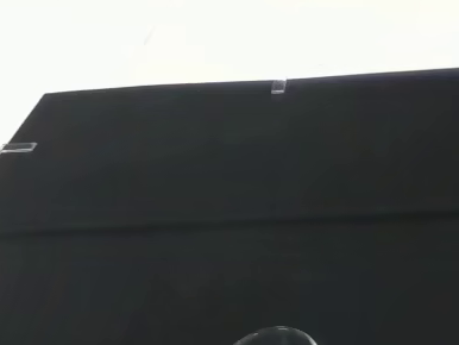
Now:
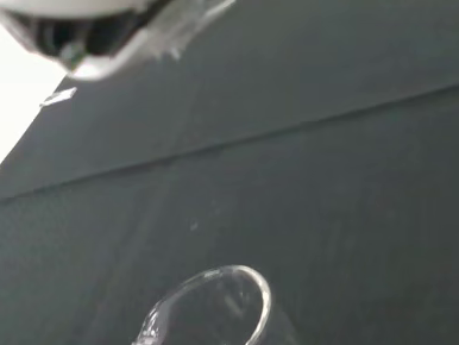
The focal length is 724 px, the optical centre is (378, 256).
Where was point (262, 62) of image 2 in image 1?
[224, 159]
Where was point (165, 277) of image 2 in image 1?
[165, 323]
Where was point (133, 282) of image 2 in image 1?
[136, 323]
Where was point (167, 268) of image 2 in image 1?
[165, 315]
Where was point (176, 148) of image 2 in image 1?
[155, 217]
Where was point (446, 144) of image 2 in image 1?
[384, 254]
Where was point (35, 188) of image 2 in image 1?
[14, 229]
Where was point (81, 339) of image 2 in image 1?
out of view
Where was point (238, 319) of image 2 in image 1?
out of view
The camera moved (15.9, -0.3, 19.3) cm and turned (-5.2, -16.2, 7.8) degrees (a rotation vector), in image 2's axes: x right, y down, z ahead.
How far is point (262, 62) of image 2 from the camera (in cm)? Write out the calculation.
Match in image 1: (224, 159)
Lens distortion: small
Without the rotation = (224, 159) rotated by (5.2, 16.2, -7.8) degrees = (414, 102)
Shift in x = 414 - 262 = 152 px
Pixels from centre = 414 - 378 = 36 px
Depth = (focal length × move right - pixels from centre × move ahead) / shift = (724 × 15.9 - 36 × 19.3) / 152 = (11511.6 - 694.8) / 152 = 10816.8 / 152 = 71.2 cm
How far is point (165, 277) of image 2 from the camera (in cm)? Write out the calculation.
Match in image 1: (165, 323)
Lens distortion: small
Without the rotation = (165, 323) rotated by (5.2, 16.2, -7.8) degrees = (382, 269)
Shift in x = 382 - 165 = 217 px
Pixels from centre = 382 - 378 = 4 px
Depth = (focal length × move right - pixels from centre × move ahead) / shift = (724 × 15.9 - 4 × 19.3) / 217 = (11511.6 - 77.2) / 217 = 11434.4 / 217 = 52.7 cm
